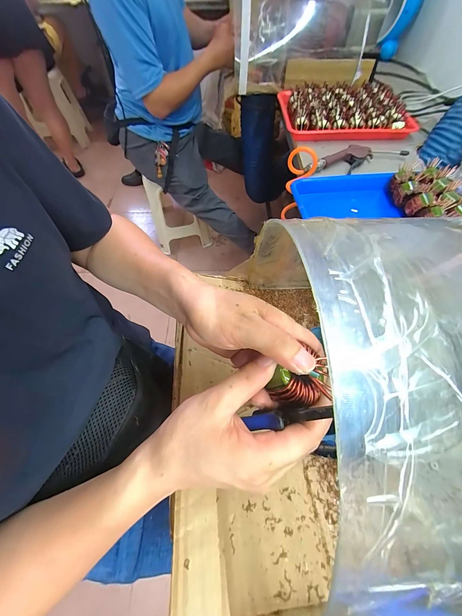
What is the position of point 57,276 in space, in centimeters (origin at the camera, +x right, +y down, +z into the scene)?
(-17.2, -3.2, 24.0)

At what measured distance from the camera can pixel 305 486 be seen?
0.25 m

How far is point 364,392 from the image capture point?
0.294 ft

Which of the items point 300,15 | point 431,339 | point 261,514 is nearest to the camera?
point 431,339

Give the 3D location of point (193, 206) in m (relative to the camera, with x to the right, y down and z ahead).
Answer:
(-0.150, -0.409, 0.977)

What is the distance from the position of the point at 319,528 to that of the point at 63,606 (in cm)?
100.4

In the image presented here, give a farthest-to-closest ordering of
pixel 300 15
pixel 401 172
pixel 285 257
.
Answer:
pixel 300 15
pixel 401 172
pixel 285 257

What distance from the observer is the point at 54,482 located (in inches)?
9.58

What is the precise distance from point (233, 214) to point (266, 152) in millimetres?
300

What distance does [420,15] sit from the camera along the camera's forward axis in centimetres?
82.8

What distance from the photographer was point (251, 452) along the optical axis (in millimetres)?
158

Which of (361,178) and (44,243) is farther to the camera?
(361,178)

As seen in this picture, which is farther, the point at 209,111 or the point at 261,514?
the point at 209,111

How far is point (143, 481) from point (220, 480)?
65 millimetres

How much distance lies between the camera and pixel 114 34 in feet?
2.13

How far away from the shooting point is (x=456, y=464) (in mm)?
86

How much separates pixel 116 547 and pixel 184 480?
8.49 inches

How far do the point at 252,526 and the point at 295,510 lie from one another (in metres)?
0.04

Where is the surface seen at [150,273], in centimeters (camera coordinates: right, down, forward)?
(-9.0, -3.9, 27.0)

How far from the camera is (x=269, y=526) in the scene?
0.739ft

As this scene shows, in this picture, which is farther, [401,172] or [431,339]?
[401,172]

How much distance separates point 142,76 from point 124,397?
940 millimetres

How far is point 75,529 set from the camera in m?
0.18
